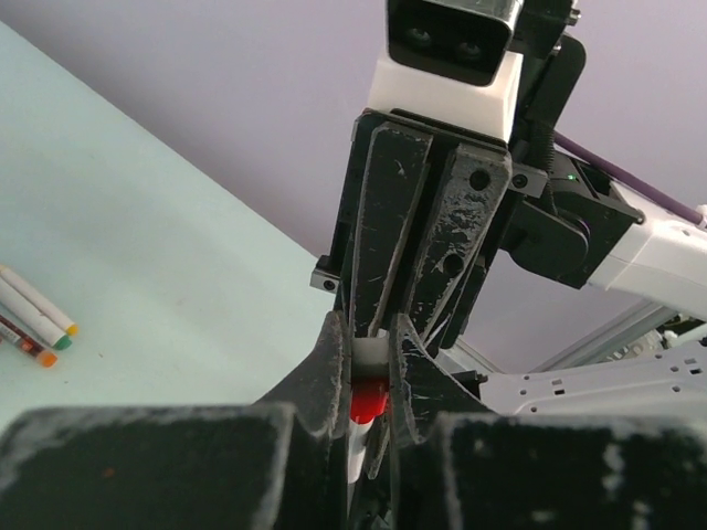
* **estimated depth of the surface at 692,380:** 348 millimetres
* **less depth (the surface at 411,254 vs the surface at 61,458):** the surface at 61,458
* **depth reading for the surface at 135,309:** 444 millimetres
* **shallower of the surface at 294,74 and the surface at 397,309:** the surface at 397,309
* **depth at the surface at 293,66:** 593 millimetres
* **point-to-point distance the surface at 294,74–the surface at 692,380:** 531 millimetres
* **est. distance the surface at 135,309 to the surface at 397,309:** 340 millimetres
